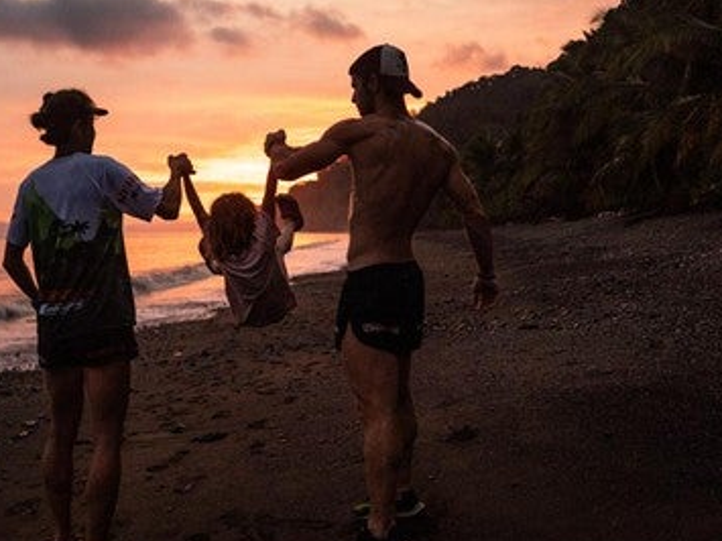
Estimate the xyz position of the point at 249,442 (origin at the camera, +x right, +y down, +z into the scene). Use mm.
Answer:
(-978, 1493, 6038)

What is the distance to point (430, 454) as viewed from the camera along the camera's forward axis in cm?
504

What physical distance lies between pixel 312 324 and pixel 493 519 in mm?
8940

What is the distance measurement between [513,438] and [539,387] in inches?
45.2

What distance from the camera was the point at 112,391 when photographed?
11.8ft

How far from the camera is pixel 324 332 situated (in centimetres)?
1170

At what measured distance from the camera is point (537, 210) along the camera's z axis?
3935 cm

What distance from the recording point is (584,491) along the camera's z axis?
4.15 meters

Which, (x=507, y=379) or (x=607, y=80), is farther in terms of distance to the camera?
(x=607, y=80)

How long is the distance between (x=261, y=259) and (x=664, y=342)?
4396 millimetres

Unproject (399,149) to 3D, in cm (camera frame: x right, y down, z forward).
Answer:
(19, -62, 367)

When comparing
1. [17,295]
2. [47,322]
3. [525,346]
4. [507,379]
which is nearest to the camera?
[47,322]

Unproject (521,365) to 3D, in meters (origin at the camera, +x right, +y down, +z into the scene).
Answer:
(1.53, 0.92, 7.04)

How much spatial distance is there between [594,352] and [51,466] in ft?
16.8

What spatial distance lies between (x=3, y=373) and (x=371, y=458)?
9672mm

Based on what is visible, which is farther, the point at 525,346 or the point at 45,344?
the point at 525,346

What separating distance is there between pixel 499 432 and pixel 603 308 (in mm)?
4798

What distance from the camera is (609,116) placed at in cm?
2984

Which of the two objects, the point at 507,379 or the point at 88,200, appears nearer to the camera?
the point at 88,200

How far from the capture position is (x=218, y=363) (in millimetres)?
10184

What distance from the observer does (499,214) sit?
45.5m

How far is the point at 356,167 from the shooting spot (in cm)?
369

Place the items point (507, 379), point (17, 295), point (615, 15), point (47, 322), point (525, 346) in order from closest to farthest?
point (47, 322)
point (507, 379)
point (525, 346)
point (17, 295)
point (615, 15)
